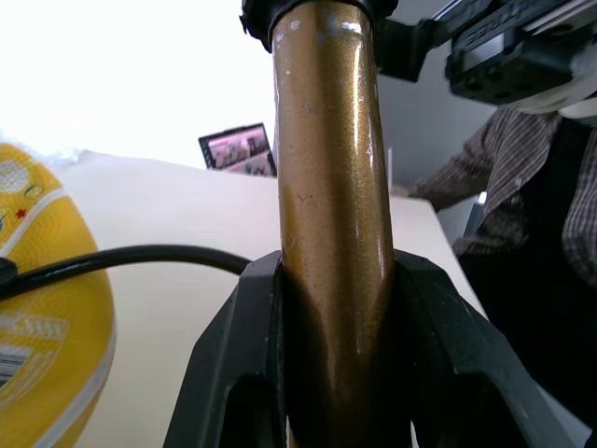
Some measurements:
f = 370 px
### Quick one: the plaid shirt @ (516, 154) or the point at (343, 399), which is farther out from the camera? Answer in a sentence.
Comparing how far the point at (343, 399) and the plaid shirt @ (516, 154) are from the camera, the farther is the plaid shirt @ (516, 154).

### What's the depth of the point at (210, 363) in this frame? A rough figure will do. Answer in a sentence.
Looking through the camera, the point at (210, 363) is about 6 cm away.

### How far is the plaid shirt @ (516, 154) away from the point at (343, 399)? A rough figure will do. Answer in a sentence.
The point at (343, 399) lies at a distance from the plaid shirt @ (516, 154) of about 78 cm.

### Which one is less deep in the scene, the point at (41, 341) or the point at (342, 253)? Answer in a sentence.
Between the point at (41, 341) and the point at (342, 253), the one closer to the camera is the point at (342, 253).

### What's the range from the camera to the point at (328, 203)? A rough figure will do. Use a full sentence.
The distance between the camera and the point at (328, 203) comes out to 8 cm.

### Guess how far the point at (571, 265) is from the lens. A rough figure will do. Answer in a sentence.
In this image, the depth of the point at (571, 265) is roughly 64 cm.

